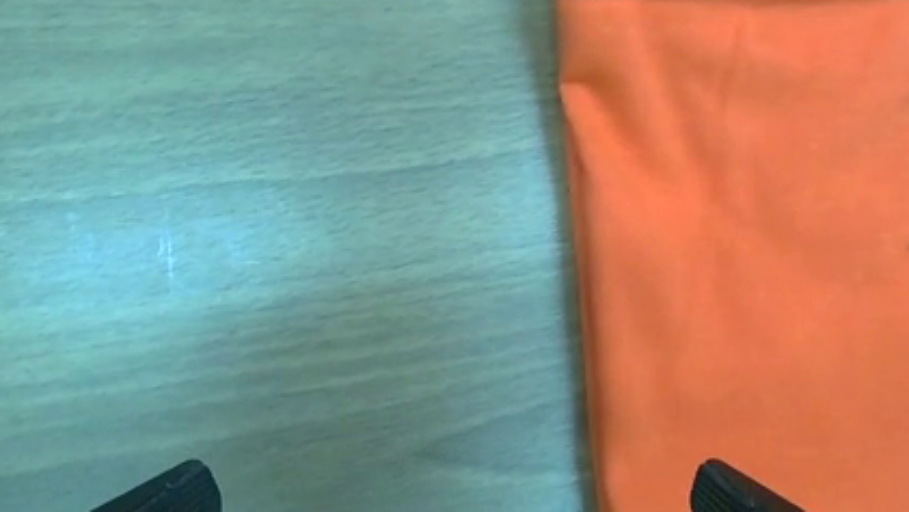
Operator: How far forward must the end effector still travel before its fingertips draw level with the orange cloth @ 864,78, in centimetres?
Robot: Projected onto the approach axis, the distance from the fingertips to the orange cloth @ 864,78 comes to 14.6 centimetres.
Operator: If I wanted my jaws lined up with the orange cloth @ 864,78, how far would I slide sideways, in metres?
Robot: For the fingers to line up with the orange cloth @ 864,78, the hand should shift 0.119 metres to the right.
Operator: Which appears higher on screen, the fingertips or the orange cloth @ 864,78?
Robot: In the photo, the orange cloth @ 864,78 appears higher than the fingertips.
